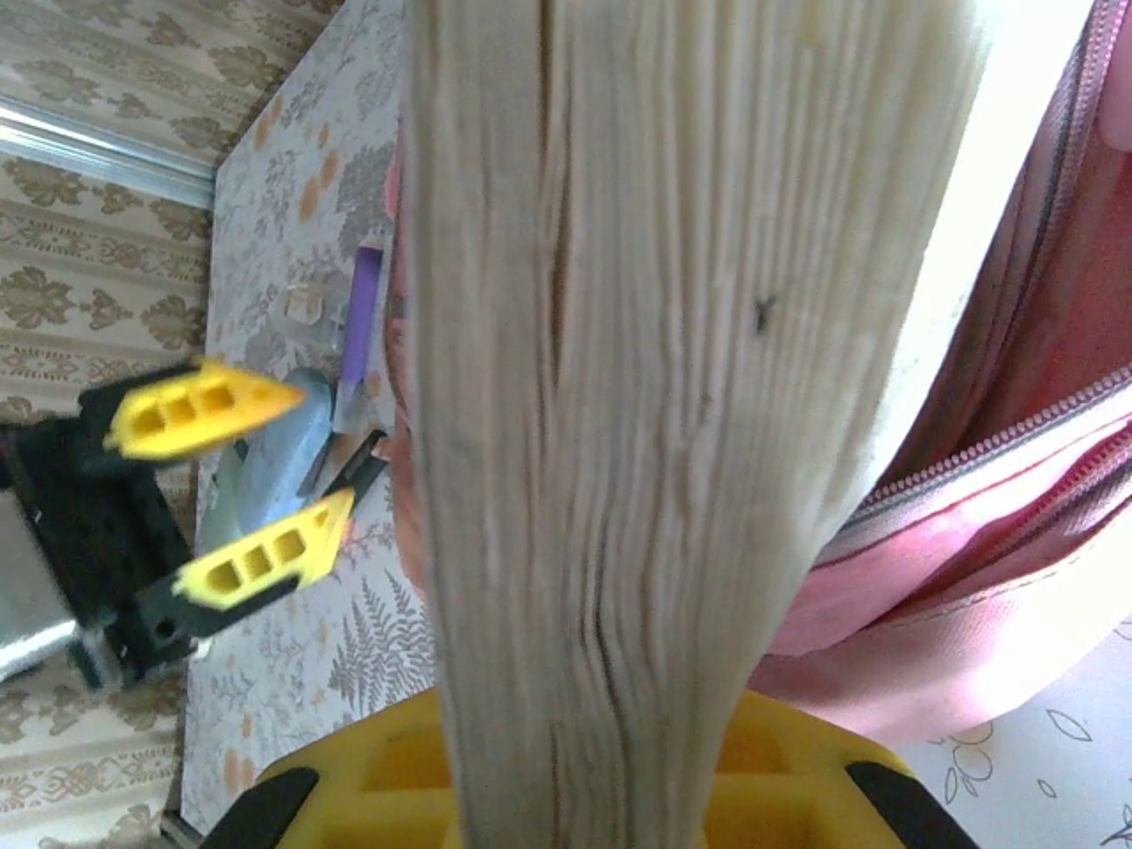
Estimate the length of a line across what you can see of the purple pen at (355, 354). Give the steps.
Actual size ≈ 12.6 cm
Opposite edges: (347, 431), (368, 249)
Apparent size = √((368 - 347)² + (431 - 249)²) = 183 px
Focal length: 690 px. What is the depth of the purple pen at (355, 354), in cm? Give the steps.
Depth = focal length · actual size / apparent size = 690 · 12.6 / 183 = 47.5 cm
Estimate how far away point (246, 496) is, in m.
0.52
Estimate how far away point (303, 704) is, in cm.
49.9
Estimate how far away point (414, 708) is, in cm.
7.5
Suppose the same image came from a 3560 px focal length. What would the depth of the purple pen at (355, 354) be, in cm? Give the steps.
Depth = focal length · actual size / apparent size = 3560 · 12.6 / 183 = 245.1 cm
